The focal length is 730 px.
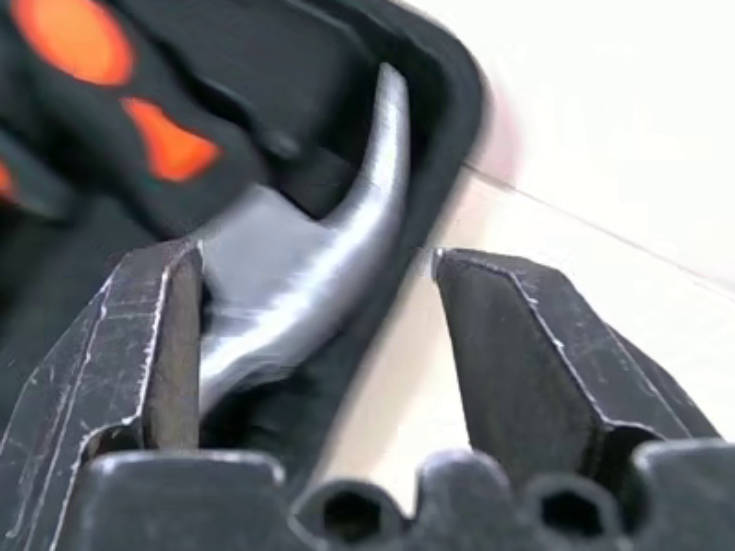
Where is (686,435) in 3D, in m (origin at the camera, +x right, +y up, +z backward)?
(0.027, -0.014, -0.068)

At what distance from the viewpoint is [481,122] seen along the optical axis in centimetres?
17.0

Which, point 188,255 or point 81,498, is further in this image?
point 188,255

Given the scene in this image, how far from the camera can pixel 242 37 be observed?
0.568ft

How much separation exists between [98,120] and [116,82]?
11 mm

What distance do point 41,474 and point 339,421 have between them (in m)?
0.090

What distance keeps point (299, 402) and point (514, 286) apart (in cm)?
7.5

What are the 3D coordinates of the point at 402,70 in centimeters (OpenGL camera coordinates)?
(0.8, 5.0, -17.8)

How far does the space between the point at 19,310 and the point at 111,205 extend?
0.032 meters

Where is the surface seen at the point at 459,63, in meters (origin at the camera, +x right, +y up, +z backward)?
(0.021, 0.050, -0.173)

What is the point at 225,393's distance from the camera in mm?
145

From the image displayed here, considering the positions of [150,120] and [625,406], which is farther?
[150,120]

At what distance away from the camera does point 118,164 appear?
0.524 feet

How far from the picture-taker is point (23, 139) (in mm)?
164

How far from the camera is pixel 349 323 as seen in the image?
15.3cm

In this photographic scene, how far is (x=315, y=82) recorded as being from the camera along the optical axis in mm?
172

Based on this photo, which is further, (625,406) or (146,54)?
(146,54)

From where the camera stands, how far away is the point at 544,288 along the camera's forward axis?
0.270 ft

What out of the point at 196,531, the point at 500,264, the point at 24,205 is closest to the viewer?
the point at 196,531

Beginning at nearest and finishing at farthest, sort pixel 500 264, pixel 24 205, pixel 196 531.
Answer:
pixel 196 531 < pixel 500 264 < pixel 24 205

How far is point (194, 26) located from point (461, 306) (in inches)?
4.41

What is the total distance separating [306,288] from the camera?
0.150 m
